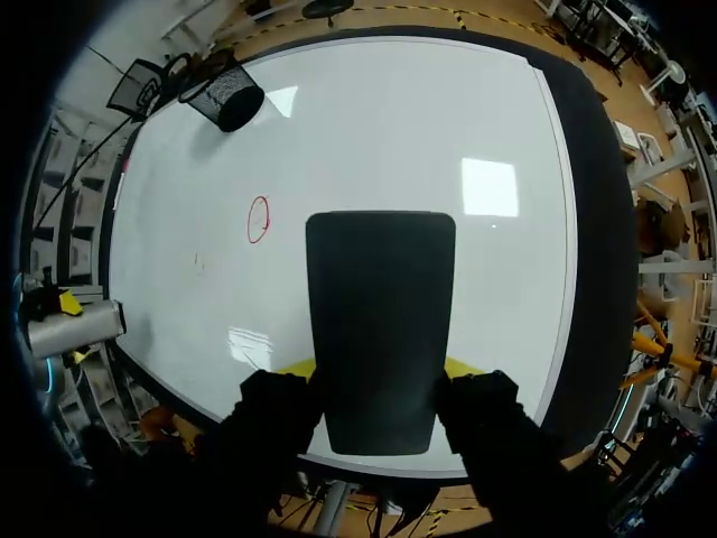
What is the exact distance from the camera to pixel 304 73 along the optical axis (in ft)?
0.754

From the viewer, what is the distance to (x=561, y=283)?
0.189 metres

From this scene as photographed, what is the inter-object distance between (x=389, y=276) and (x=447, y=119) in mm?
218

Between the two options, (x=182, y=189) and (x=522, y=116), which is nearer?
(x=522, y=116)

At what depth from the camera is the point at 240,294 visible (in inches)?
9.20

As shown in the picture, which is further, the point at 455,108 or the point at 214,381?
the point at 214,381

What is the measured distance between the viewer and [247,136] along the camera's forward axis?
0.780 ft

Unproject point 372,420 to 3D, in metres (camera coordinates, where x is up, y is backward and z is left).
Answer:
(-0.065, -0.087, 0.001)

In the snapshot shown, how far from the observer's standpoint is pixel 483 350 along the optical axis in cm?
20.0

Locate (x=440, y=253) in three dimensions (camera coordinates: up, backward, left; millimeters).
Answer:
(5, -77, -22)

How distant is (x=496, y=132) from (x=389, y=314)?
0.238 meters

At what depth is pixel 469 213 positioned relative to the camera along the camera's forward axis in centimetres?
20.3

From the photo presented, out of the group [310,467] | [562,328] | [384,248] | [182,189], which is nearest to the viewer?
[384,248]

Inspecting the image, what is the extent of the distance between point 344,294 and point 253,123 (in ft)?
0.966

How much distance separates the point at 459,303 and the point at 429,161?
0.450 ft

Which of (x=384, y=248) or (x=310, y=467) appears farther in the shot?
(x=310, y=467)

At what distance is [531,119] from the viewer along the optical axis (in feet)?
0.630

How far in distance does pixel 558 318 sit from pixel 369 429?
0.726 feet

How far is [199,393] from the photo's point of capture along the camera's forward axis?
0.246m

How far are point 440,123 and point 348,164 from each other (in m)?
0.107

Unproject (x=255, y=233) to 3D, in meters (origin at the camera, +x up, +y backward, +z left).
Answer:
(0.039, -0.232, 0.129)

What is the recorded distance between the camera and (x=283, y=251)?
0.227 metres

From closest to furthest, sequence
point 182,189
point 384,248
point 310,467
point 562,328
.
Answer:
1. point 384,248
2. point 562,328
3. point 310,467
4. point 182,189
